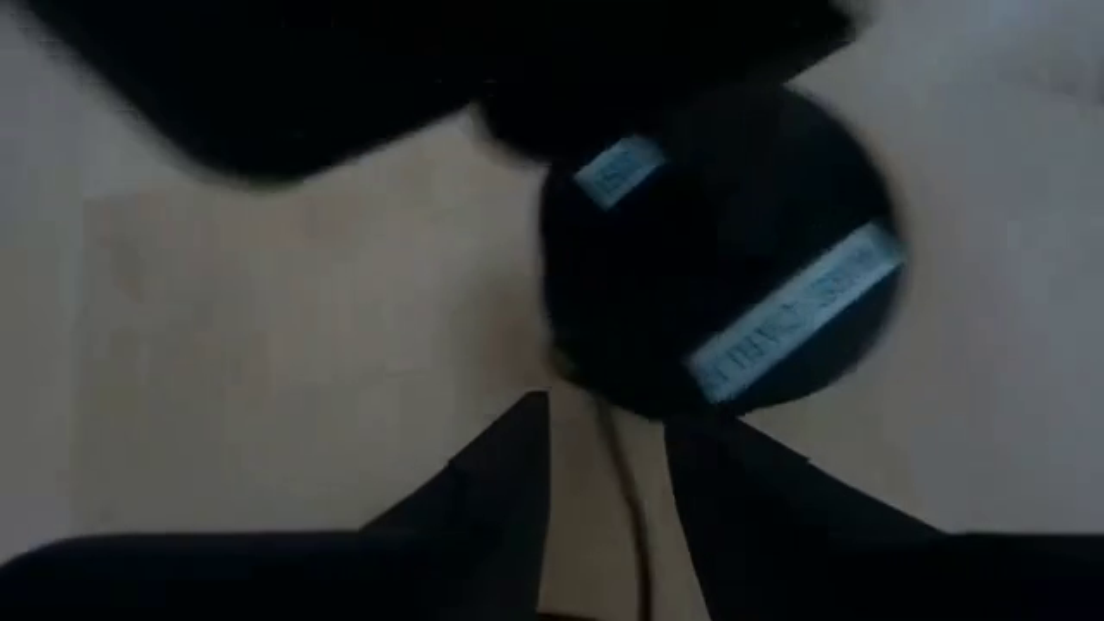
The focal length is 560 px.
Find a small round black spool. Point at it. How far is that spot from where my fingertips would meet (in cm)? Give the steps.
Where the fingertips would meet: at (610, 408), depth ≈ 10.9 cm
Small round black spool: at (664, 261), depth ≈ 9.9 cm
Forward = object depth − fingertip depth = 9.9 − 10.9 = -1.0 cm
Right of the fingertips ≈ 0.9 cm
Down from the fingertips ≈ -2.8 cm
Distance = √(forward² + right² + down²) = √((-1.0)² + 0.9² + (-2.8)²) = 3.1 cm
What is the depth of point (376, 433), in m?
0.13
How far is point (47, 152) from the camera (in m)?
0.14
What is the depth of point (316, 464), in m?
0.12
